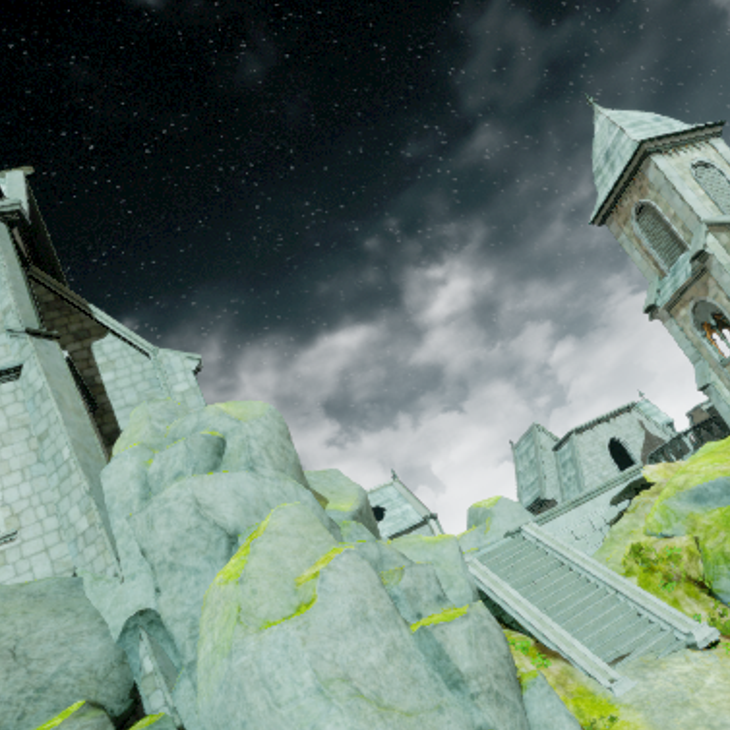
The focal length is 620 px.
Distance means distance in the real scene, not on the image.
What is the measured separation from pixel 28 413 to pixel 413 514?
45.9 metres

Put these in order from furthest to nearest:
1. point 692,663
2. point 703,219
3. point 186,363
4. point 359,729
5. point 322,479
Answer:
1. point 703,219
2. point 186,363
3. point 322,479
4. point 692,663
5. point 359,729

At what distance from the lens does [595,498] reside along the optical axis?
21532 millimetres

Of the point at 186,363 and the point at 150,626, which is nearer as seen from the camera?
the point at 150,626

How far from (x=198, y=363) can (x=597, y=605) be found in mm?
14246

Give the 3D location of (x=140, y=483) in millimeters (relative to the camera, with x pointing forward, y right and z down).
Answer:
(14803, -4982, 2731)

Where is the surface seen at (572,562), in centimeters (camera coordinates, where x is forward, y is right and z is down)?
(1802, 638, 603)

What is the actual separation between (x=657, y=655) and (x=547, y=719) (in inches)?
189

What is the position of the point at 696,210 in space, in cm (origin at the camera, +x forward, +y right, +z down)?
(2738, 1554, -719)

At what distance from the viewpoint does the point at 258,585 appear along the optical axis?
10239 millimetres

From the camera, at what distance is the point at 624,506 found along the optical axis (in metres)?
21.0

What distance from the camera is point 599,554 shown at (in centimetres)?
1955

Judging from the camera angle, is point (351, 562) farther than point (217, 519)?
No

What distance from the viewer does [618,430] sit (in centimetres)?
4466

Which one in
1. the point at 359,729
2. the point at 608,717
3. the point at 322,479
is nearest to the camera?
the point at 359,729

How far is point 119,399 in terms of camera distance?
20331 mm

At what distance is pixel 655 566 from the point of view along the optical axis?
1731cm

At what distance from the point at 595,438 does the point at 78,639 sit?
3871cm

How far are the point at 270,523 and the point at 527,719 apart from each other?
5829 millimetres

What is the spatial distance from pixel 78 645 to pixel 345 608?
616 centimetres

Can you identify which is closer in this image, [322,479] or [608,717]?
[608,717]

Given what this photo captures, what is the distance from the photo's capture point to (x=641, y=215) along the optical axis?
3055 centimetres

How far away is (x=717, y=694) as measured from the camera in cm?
1203
